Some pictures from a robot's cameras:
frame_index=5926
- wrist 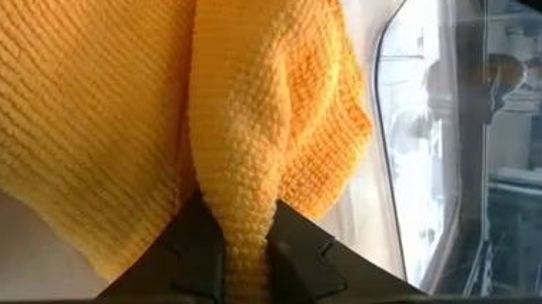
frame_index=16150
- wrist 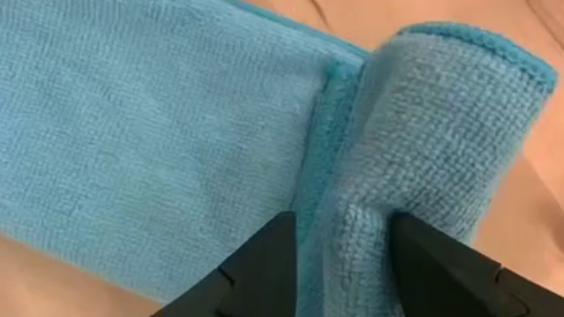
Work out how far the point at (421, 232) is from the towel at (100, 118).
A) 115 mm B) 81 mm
A
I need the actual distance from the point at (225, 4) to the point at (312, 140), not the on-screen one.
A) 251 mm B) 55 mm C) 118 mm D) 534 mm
B
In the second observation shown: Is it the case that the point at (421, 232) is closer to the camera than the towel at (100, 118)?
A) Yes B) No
A
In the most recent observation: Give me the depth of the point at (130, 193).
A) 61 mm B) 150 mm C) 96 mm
B
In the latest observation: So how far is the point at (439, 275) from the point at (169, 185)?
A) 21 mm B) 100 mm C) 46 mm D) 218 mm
B
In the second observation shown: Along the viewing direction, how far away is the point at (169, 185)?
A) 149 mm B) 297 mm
A
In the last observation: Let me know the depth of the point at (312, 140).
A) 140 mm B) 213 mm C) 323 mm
A
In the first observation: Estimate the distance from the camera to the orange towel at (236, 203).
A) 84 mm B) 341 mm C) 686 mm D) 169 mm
A
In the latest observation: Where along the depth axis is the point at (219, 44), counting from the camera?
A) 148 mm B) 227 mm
A
